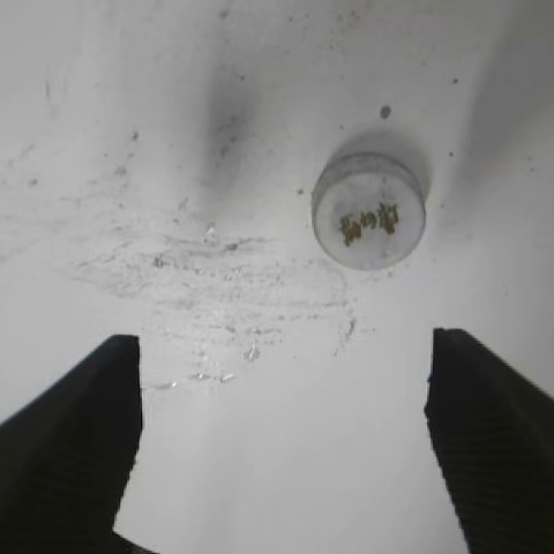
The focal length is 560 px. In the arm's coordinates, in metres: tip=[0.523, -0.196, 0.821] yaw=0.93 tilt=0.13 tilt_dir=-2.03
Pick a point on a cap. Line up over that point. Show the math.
Cap: at (369, 210)
Going straight down, the gripper lands at: (305, 269)
Gap right in the image ≈ 0.016 m
Gap up in the image ≈ 0.023 m
Image right, in the arm's axes = (cos(yaw), sin(yaw)) = (cos(0.93), sin(0.93)) = (0.598, 0.802)
Image up, in the arm's axes = (-sin(yaw), cos(yaw)) = (-0.802, 0.598)
Move = gap right × image right + gap up × image up = 0.016 × (0.598, 0.802) + 0.023 × (-0.802, 0.598) = (-0.009, 0.027) m
Goal = tip + move = (0.523, -0.196) + (-0.009, 0.027) = (0.514, -0.169) m
Distance to move = √((-0.009)² + 0.027²) = 0.028 m
Already lined up (within 0.02 m)? 0.028 ≥ 0.02, so no
